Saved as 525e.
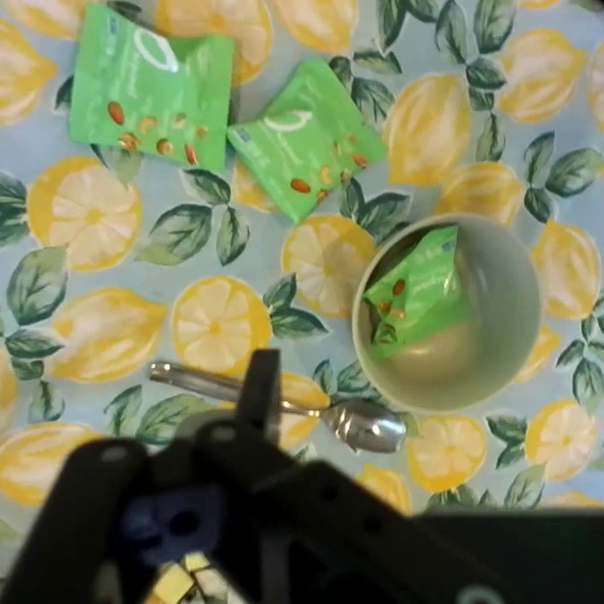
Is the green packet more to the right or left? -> left
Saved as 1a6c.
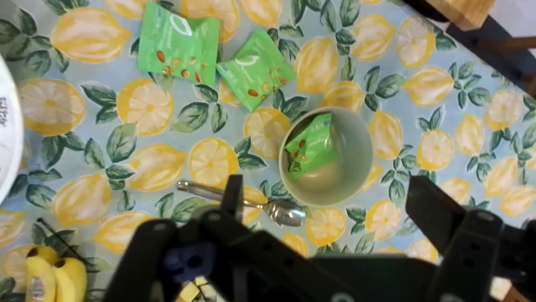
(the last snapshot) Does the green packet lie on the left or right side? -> left
